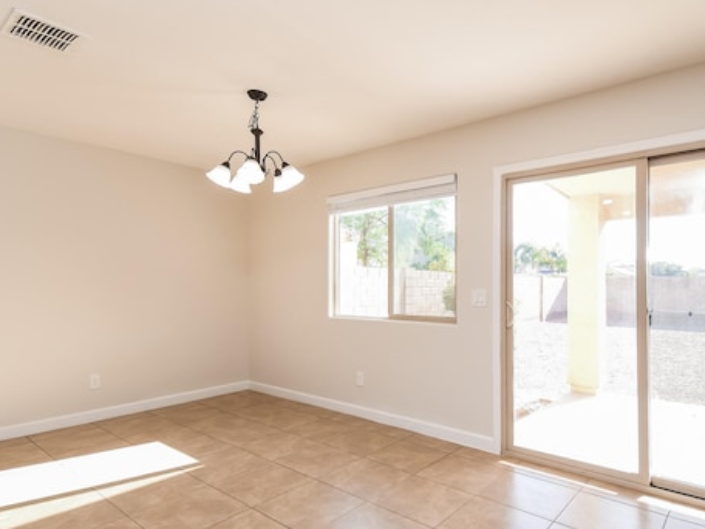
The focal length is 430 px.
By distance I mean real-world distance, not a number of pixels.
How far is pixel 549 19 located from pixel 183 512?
331 cm

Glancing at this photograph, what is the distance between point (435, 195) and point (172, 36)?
220cm

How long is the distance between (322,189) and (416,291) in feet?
5.19

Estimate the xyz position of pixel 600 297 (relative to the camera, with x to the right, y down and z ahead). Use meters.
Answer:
(1.71, 0.23, 2.80)

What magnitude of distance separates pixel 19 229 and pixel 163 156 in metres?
1.42

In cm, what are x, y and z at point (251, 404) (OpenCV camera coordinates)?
(-109, 155, 476)

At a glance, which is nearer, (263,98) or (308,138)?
(263,98)

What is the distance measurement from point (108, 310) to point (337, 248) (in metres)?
2.32

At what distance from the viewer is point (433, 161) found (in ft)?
12.1

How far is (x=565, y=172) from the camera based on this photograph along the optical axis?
2983mm

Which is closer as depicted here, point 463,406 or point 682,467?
point 682,467

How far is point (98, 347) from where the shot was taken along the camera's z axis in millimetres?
4351

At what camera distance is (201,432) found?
3900 mm

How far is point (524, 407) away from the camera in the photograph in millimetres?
3142

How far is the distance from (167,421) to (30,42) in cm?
320

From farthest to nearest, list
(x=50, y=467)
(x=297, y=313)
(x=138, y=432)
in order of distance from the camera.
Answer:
1. (x=297, y=313)
2. (x=138, y=432)
3. (x=50, y=467)

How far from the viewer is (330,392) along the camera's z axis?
14.7ft

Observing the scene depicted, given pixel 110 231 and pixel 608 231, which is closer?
pixel 608 231

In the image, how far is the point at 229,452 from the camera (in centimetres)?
341

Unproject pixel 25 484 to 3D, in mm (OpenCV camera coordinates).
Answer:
(-2118, 1449, 2944)

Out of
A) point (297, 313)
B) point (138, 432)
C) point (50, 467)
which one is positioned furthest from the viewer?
point (297, 313)

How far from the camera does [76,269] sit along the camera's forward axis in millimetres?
4257

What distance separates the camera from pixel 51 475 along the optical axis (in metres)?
3.08
